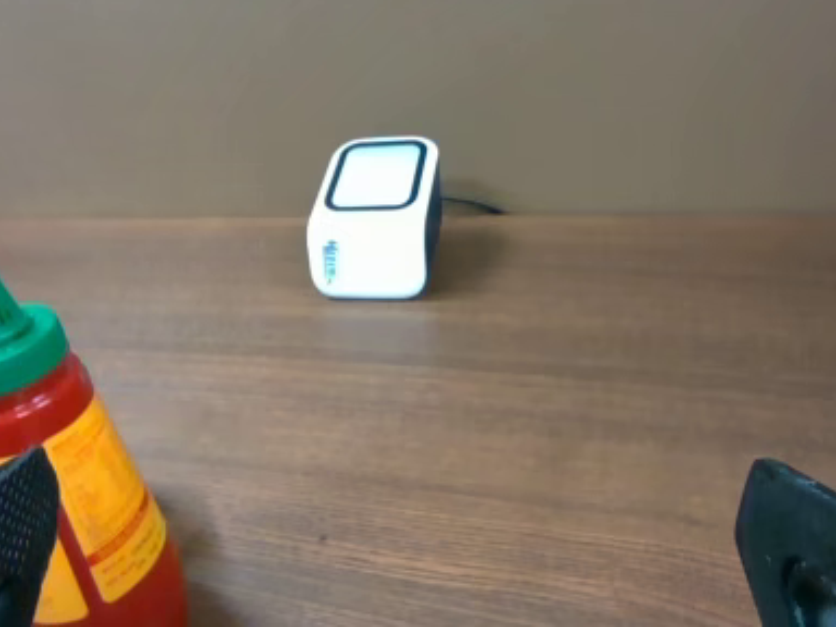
Counting pixel rows from the top of the image, which of the bottle at (20, 406) or the white cube scanner has the higher row index?
(A) the white cube scanner
(B) the bottle
Answer:
B
Which half of the photo would you search to find the bottle at (20, 406), right or left?
(A) left
(B) right
Answer:
A
Reading the photo row by row from the top, which of the bottle at (20, 406) or the white cube scanner would you reach first?
(A) the bottle
(B) the white cube scanner
Answer:
B
From the camera's viewpoint, should the bottle at (20, 406) be moved left or right to close the sideways gap to the white cube scanner?
(A) right
(B) left
Answer:
A
